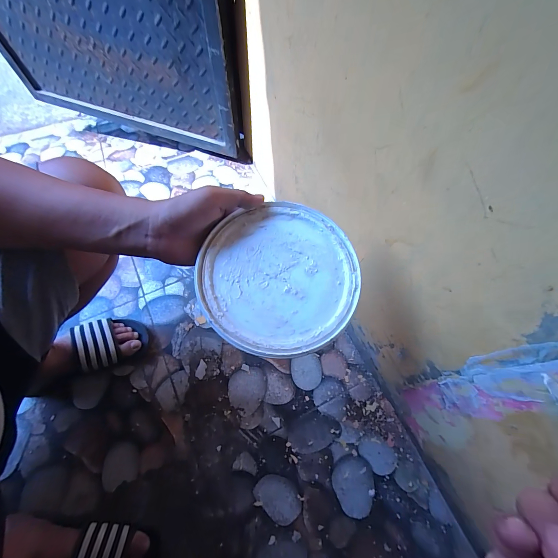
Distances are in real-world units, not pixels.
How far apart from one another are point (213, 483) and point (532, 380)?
53.2 cm

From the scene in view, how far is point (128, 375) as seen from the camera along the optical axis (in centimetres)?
61.4

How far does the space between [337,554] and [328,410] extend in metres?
0.226

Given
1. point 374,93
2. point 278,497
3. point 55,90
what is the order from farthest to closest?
1. point 55,90
2. point 278,497
3. point 374,93

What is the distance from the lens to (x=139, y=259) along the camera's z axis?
0.734m

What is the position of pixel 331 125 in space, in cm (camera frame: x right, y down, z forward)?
(8.0, -23.4, 43.4)

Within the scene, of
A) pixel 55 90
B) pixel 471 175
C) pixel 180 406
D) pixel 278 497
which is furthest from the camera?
pixel 55 90

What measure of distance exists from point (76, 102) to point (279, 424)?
47.32 inches

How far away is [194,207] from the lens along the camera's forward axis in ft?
0.949

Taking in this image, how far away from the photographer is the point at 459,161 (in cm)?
25.2

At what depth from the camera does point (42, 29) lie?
2.532 ft

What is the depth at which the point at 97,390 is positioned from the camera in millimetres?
597

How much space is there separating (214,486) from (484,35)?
2.303ft

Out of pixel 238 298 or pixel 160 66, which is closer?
pixel 238 298

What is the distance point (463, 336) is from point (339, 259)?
164 mm

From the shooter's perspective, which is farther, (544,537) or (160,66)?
(160,66)

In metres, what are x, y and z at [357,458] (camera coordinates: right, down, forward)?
(0.154, 0.350, 0.556)

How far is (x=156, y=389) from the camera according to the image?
603 mm

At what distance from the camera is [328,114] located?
43.2 cm

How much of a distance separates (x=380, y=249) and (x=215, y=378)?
432mm

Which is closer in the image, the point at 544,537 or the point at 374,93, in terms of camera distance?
the point at 544,537

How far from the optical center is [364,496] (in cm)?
53.0

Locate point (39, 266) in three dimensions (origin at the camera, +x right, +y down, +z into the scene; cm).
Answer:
(-28.8, -1.5, 34.2)
